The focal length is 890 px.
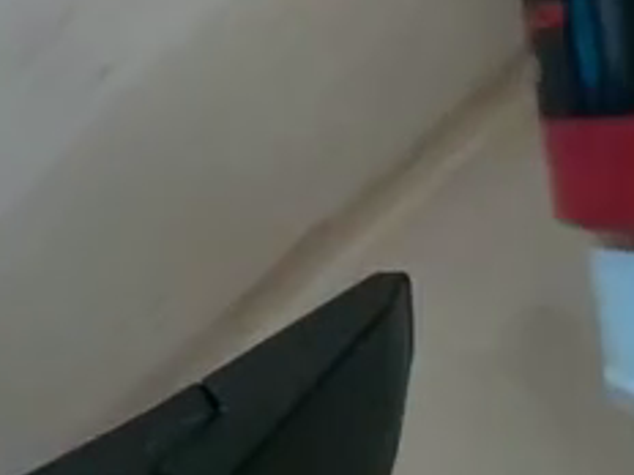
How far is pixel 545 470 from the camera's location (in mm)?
128

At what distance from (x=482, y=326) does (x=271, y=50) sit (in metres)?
0.048

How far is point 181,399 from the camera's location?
78 millimetres

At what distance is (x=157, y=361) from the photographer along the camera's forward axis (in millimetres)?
132

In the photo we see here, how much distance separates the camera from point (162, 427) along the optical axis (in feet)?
0.241

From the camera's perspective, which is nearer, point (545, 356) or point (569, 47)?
point (569, 47)

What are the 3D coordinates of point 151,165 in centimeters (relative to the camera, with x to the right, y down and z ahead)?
(-2.1, -1.0, 12.7)

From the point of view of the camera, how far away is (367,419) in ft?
0.298

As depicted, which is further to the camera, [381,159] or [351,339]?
[381,159]

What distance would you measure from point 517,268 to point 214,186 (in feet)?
0.140

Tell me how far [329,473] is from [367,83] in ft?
0.186

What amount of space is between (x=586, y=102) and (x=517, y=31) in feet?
0.090

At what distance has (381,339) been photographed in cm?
9.3

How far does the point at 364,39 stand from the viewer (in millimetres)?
119

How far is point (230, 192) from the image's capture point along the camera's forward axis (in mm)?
126

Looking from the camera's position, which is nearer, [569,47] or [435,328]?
[569,47]

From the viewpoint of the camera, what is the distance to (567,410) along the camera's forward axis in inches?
4.95

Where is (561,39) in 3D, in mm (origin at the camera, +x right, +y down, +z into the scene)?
(26, -22, 93)

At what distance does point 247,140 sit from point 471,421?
50 mm

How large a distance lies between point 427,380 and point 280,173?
3.6 centimetres

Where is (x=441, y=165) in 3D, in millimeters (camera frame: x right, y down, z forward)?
(17, -10, 121)
